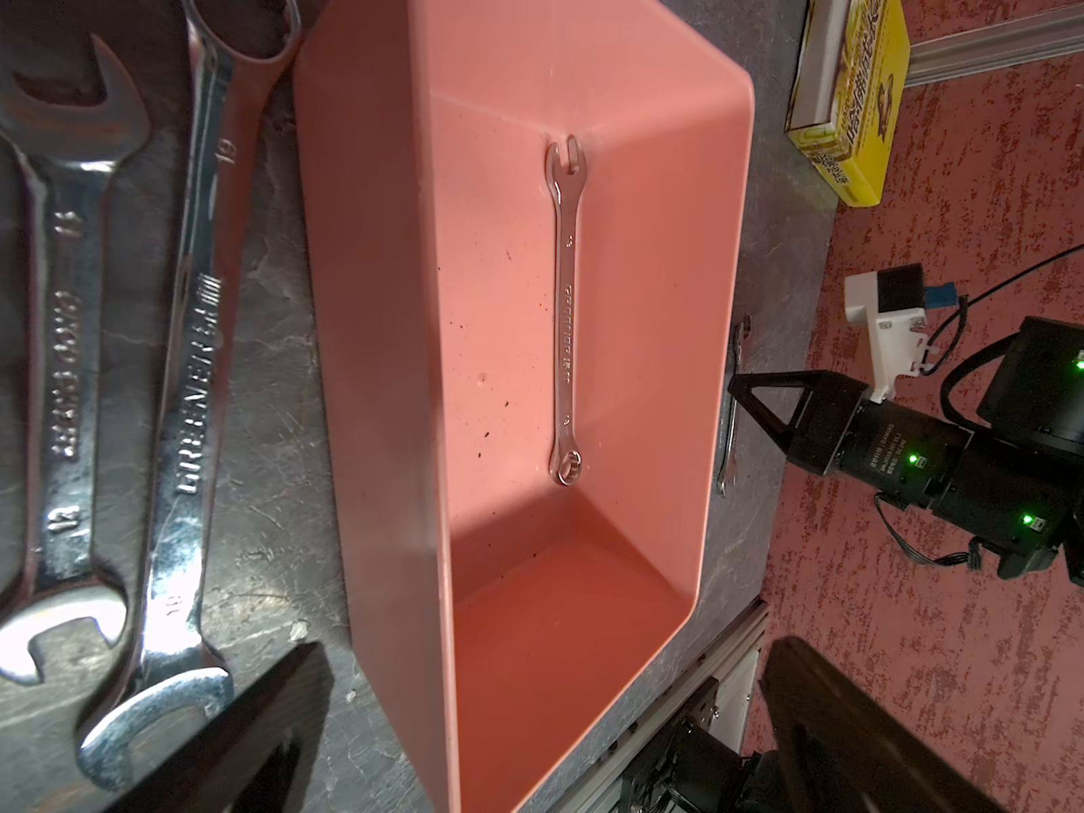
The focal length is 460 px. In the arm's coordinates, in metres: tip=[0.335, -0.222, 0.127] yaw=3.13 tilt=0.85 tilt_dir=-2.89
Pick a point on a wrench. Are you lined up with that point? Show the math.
Wrench: pixel (171, 673)
Where the gripper would land if lowered vertically: (438, 577)
Offset right in the image ≈ -0.053 m
Offset up in the image ≈ -0.040 m
Image right, in the arm's axes = (cos(yaw), sin(yaw)) = (cos(3.13), sin(3.13)) = (-1.000, 0.012)
Image up, in the arm's axes = (-sin(yaw), cos(yaw)) = (-0.012, -1.000)
Move = offset right · image right + offset up · image up = -0.053 · (-1.000, 0.012) + (-0.040) · (-0.012, -1.000) = (0.053, 0.039) m
New position = tip + move = (0.335, -0.222) + (0.053, 0.039) = (0.388, -0.183) m
Distance to move = √(0.053² + 0.039²) = 0.066 m
Lined up (within 0.02 m)? 0.066 ≥ 0.02, so no
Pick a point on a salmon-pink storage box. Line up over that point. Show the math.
Salmon-pink storage box: pixel (523, 588)
Where the gripper would land if lowered vertically: (438, 577)
Offset right in the image ≈ 0.092 m
Offset up in the image ≈ -0.085 m
Image right, in the arm's axes = (cos(yaw), sin(yaw)) = (cos(3.13), sin(3.13)) = (-1.000, 0.012)
Image up, in the arm's axes = (-sin(yaw), cos(yaw)) = (-0.012, -1.000)
Move = offset right · image right + offset up · image up = 0.092 · (-1.000, 0.012) + (-0.085) · (-0.012, -1.000) = (-0.091, 0.086) m
New position = tip + move = (0.335, -0.222) + (-0.091, 0.086) = (0.244, -0.136) m
Distance to move = √((-0.091)² + 0.086²) = 0.125 m
Lined up already (within 0.02 m)? 0.125 ≥ 0.02, so no
